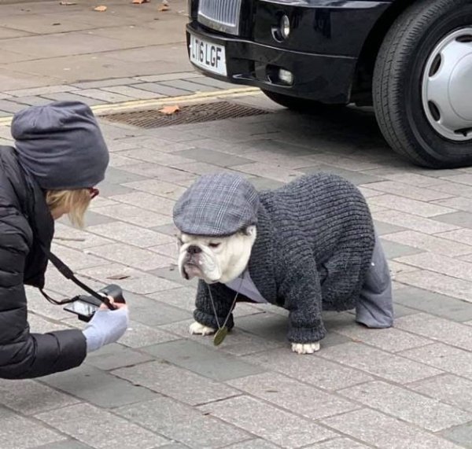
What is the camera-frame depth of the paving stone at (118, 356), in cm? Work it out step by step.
Edges: (85, 363), (151, 358)
Physical size across the line of sight: about 23.7 cm
Size in the image = sqrt((151 - 85)^2 + (363 - 358)^2) = 66 px
Focal length: about 1260 px
Distance from the camera = focal length * physical size / size in the image = 1260 * 23.7 / 66 = 452.5 cm
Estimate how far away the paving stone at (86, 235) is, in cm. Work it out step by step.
Edges: (53, 236), (112, 241)
Physical size across the line of sight: about 27.6 cm
Size in the image = sqrt((112 - 53)^2 + (241 - 236)^2) = 59 px
Distance from the camera = focal length * physical size / size in the image = 1260 * 27.6 / 59 = 589.4 cm
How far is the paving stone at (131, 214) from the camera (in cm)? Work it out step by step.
Edges: (94, 203), (168, 224)
Physical size across the line of sight: about 38.2 cm
Size in the image = sqrt((168 - 94)^2 + (224 - 203)^2) = 77 px
Distance from the camera = focal length * physical size / size in the image = 1260 * 38.2 / 77 = 625.1 cm
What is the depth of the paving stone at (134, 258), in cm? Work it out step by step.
Edges: (97, 246), (168, 266)
Physical size across the line of sight: about 33.2 cm
Size in the image = sqrt((168 - 97)^2 + (266 - 246)^2) = 74 px
Distance from the camera = focal length * physical size / size in the image = 1260 * 33.2 / 74 = 565.3 cm
